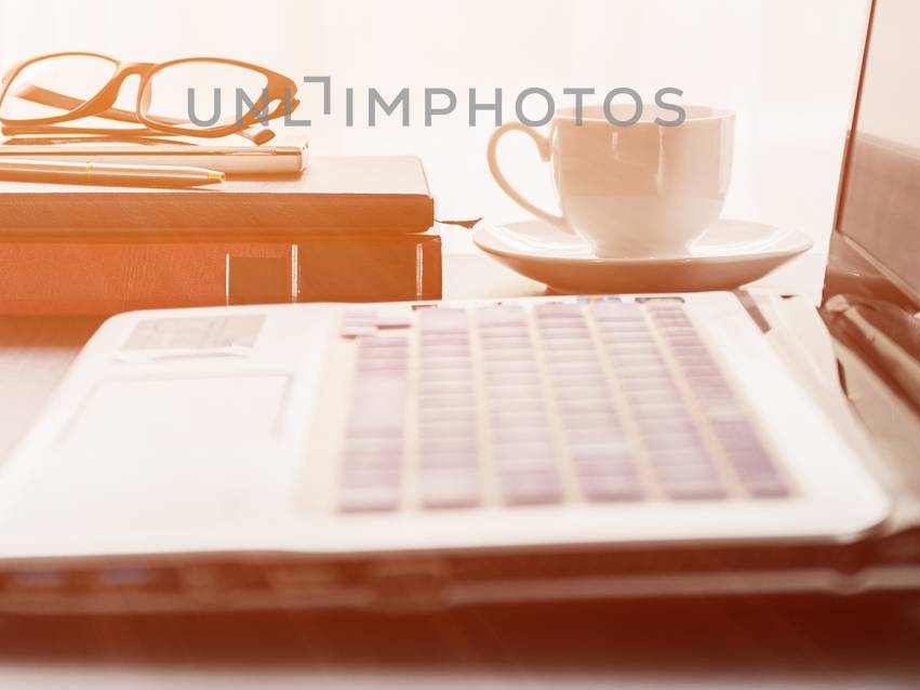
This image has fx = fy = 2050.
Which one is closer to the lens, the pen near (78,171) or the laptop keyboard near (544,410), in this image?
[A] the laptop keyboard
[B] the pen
[A] the laptop keyboard
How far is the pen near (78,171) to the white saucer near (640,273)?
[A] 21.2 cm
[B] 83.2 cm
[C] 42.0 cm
[A] 21.2 cm
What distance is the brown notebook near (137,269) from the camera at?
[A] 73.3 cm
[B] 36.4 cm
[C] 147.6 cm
[A] 73.3 cm
